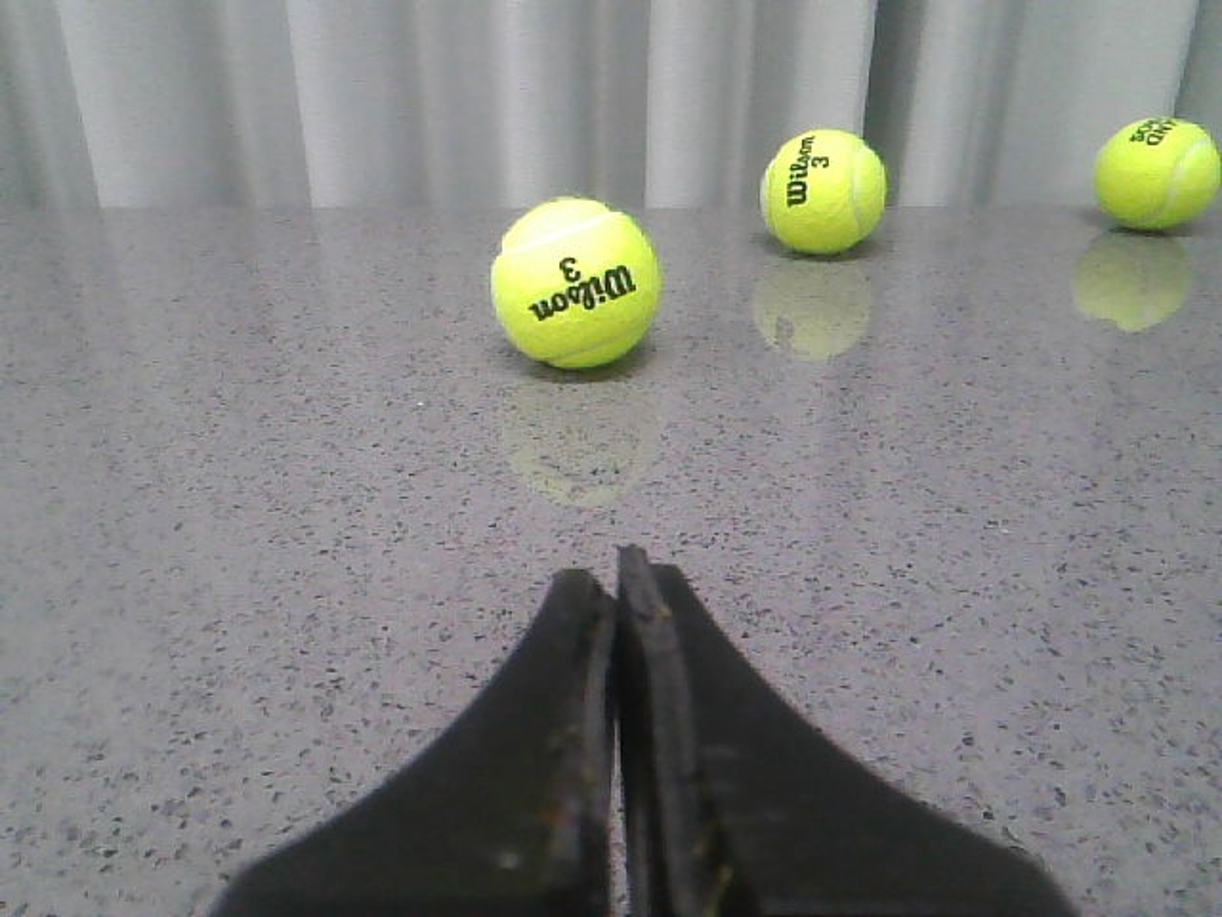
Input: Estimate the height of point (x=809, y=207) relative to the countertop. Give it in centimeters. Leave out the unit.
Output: 3
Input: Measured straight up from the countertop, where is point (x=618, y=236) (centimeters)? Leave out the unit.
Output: 6
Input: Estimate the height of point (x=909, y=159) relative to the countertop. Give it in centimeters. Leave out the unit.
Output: 3
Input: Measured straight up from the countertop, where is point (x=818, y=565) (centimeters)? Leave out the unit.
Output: 0
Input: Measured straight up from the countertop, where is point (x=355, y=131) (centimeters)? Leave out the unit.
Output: 5
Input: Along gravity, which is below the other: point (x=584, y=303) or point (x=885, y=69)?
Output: point (x=584, y=303)
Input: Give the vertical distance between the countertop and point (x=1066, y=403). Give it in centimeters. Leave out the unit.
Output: 0
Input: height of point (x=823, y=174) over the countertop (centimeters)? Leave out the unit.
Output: 5
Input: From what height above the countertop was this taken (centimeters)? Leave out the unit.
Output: 15
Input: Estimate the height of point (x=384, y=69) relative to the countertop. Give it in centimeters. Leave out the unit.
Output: 9
